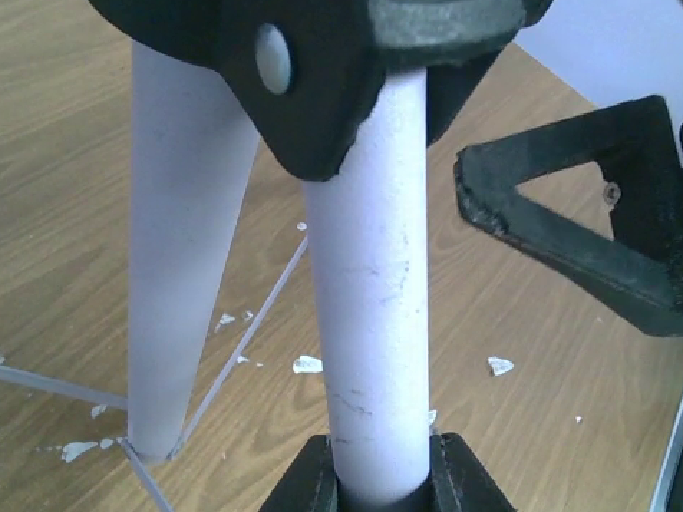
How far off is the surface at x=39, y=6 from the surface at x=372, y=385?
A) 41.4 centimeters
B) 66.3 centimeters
A
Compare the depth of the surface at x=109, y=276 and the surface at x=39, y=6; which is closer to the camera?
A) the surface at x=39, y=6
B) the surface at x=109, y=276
B
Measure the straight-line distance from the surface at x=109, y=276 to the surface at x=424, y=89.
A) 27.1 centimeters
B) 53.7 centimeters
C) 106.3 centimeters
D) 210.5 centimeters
A
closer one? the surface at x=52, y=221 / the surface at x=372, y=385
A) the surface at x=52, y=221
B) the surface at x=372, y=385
B
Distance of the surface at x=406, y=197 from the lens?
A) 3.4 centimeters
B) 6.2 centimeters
B
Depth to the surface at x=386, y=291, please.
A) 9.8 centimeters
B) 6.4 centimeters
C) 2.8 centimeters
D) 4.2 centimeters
B
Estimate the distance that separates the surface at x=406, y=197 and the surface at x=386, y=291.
1.1 centimeters.
